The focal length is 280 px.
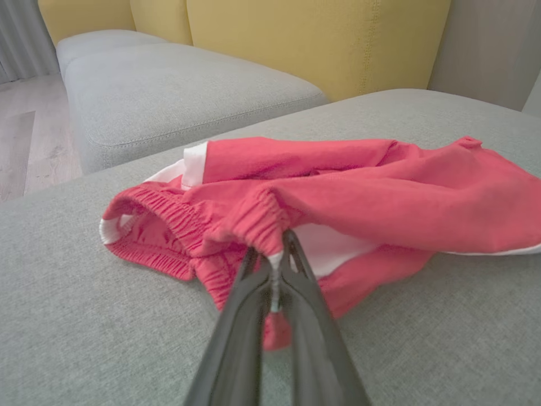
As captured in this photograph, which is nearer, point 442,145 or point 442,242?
point 442,242

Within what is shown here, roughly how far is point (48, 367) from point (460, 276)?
24.6cm

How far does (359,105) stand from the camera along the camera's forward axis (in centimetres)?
46.0

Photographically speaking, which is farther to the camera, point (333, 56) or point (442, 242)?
point (333, 56)

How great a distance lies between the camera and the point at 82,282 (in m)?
0.18

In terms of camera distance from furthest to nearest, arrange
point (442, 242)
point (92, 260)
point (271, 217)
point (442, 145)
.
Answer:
point (442, 145), point (92, 260), point (442, 242), point (271, 217)

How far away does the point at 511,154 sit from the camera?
306mm

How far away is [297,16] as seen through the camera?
74.7 centimetres

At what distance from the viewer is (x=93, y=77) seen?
0.80 meters

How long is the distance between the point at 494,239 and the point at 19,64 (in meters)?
3.66

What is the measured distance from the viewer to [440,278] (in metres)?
0.17

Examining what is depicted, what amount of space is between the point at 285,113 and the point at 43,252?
538 mm

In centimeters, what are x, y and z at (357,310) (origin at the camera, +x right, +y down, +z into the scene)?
(5.1, 6.3, 15.7)

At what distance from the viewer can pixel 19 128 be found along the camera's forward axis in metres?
1.51

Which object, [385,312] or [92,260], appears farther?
[92,260]

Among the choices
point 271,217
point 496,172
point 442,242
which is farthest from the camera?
point 496,172

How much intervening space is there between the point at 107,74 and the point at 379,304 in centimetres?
90.5

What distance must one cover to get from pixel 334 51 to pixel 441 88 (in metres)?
0.36

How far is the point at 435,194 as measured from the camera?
14.4 centimetres

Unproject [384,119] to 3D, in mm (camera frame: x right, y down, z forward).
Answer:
(161, -117, 390)

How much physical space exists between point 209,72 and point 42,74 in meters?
2.96

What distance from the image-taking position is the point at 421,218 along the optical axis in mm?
134

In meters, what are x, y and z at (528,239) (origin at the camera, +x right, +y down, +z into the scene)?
(0.169, 0.024, 0.171)
